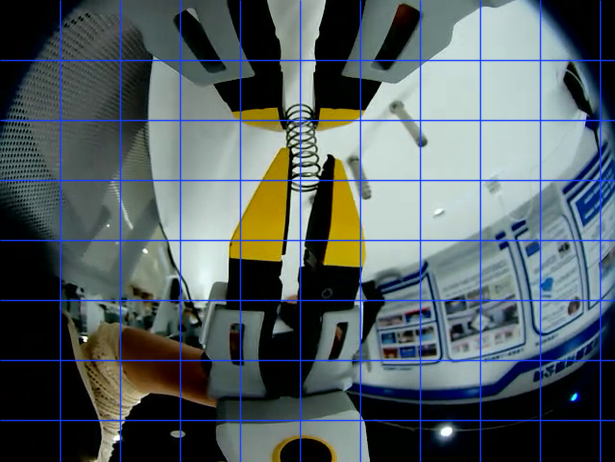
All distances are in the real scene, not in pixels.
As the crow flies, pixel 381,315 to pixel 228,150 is 282.4 cm.
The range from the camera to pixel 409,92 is 15.4 cm.
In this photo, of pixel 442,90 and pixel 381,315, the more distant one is pixel 381,315.
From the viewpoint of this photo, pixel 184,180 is 22.8 cm away.
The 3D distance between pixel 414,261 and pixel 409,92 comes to 102.1 cm.
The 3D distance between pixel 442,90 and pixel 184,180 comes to 32.8 cm.
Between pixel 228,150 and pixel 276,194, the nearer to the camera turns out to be pixel 276,194.
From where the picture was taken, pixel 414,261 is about 98.5 cm away.
